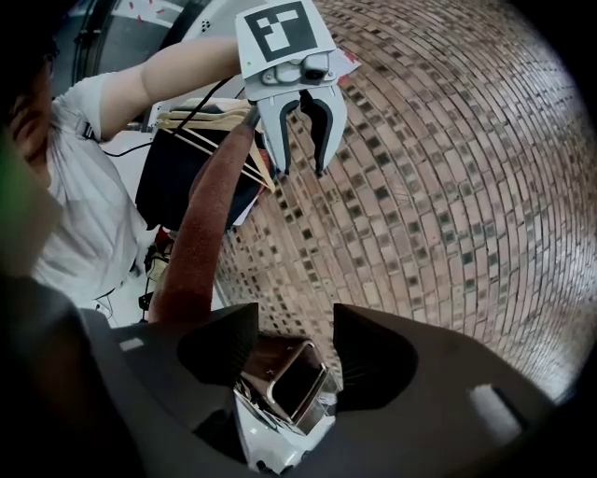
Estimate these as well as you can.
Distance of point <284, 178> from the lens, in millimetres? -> 681 millimetres
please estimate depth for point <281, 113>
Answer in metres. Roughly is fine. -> 0.13 metres
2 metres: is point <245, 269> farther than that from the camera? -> nope
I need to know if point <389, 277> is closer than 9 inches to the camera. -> nope
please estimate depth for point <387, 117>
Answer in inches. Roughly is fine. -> 15 inches
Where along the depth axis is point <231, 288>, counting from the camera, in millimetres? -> 1192 millimetres
